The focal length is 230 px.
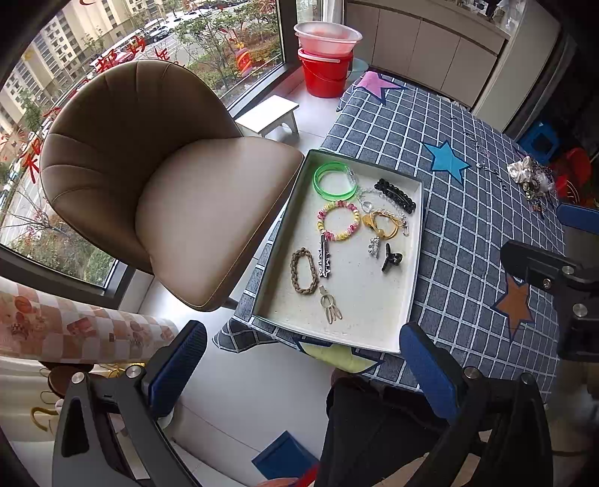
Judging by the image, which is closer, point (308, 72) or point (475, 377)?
point (475, 377)

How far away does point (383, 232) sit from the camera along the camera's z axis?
13.70 inches

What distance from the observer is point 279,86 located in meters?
1.17

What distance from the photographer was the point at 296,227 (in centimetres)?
36.7

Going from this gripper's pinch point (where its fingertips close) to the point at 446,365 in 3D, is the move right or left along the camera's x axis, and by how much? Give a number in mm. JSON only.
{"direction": "right", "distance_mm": 57}

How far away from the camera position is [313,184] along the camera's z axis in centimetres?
38.0

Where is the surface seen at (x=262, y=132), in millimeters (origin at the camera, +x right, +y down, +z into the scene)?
(-185, -585, 973)

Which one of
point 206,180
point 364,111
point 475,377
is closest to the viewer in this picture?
point 475,377

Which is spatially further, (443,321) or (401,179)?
(401,179)

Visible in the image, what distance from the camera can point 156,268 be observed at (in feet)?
1.63

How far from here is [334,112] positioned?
1.25 m

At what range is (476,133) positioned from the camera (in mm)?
446

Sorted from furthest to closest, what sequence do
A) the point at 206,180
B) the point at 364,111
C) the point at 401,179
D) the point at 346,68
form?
the point at 346,68 > the point at 206,180 > the point at 364,111 > the point at 401,179

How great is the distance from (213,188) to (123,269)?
24.08 inches

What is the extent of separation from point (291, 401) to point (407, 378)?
65.3cm

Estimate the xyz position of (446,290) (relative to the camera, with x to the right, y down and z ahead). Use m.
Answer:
(0.242, 0.057, 0.330)

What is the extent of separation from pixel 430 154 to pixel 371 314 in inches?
14.56

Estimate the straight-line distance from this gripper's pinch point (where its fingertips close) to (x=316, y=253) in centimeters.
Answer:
22.6

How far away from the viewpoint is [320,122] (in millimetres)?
1221

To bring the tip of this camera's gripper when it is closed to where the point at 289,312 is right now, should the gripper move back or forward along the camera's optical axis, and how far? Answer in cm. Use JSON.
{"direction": "forward", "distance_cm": 19.8}

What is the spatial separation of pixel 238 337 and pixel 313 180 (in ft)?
0.96

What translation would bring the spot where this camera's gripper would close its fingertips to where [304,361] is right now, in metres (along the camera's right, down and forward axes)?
(0.011, 0.371, 0.696)

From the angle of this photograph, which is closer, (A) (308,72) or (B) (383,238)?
(B) (383,238)

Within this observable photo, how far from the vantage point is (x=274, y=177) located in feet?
1.79

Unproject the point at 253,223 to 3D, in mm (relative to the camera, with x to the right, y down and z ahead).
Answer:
(-110, -73, 511)

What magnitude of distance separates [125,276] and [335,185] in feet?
3.00

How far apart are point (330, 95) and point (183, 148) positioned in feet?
3.67
